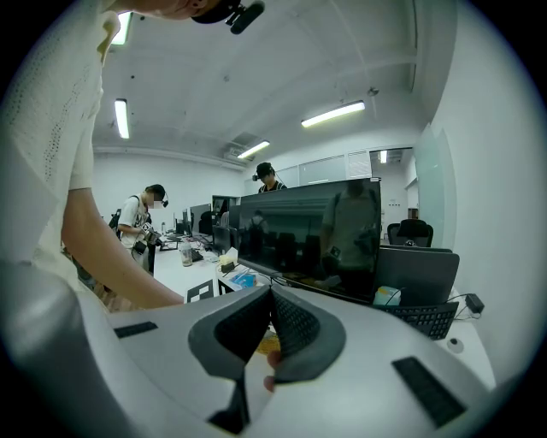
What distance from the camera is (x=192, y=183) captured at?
133.58 inches

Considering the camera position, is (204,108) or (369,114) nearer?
(369,114)

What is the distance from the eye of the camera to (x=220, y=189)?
4.042 metres

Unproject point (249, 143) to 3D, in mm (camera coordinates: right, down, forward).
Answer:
(-760, -2461, 3777)

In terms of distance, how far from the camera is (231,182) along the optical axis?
169.36 inches

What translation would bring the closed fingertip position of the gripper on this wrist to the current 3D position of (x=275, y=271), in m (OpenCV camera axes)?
(0.015, 0.158, 0.397)

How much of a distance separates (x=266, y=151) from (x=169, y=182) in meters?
2.935

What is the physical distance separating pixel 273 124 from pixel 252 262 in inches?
142.58

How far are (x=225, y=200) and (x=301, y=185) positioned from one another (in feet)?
9.038

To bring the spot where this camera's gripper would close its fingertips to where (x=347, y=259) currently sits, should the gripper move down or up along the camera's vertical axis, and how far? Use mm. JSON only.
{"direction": "down", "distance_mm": 62}

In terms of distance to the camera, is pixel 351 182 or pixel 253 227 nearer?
pixel 351 182

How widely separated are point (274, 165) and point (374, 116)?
8.875 ft

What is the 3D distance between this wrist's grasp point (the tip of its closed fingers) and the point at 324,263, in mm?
330

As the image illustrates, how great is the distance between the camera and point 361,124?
2.008m

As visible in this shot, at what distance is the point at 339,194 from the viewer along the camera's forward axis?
363 millimetres

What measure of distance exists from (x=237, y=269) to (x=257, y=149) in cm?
303.6

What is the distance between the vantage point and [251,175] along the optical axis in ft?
13.736

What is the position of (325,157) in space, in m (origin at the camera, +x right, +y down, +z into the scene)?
(1.147, -1.378, 2.609)

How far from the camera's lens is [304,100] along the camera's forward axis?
84.33 inches

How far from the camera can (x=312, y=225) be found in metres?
0.415

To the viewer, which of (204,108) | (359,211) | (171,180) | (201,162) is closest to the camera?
(359,211)

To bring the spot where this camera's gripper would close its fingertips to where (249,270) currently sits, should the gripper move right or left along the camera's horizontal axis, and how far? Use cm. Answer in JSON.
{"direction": "left", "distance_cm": 14.0}

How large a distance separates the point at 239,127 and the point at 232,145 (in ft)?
3.158

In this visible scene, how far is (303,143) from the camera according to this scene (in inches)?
113.83

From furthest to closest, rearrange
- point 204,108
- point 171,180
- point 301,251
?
point 171,180 → point 204,108 → point 301,251

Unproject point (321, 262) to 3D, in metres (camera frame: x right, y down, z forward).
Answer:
(0.153, 0.135, 0.386)

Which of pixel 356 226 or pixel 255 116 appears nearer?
pixel 356 226
